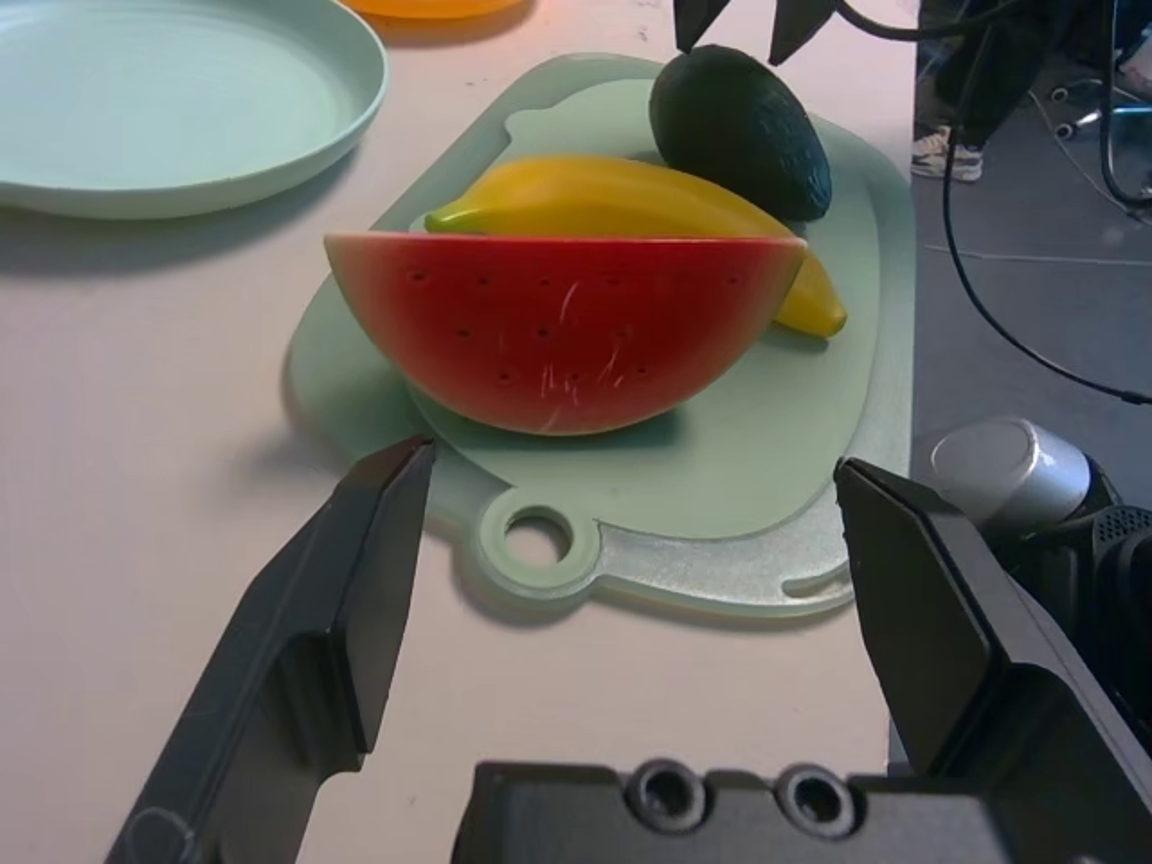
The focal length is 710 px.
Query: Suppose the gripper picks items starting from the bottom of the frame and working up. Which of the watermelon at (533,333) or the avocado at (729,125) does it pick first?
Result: the watermelon
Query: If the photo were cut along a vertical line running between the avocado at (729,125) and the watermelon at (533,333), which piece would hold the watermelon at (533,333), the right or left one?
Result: left
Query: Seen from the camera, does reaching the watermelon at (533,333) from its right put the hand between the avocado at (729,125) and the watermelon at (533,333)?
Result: yes
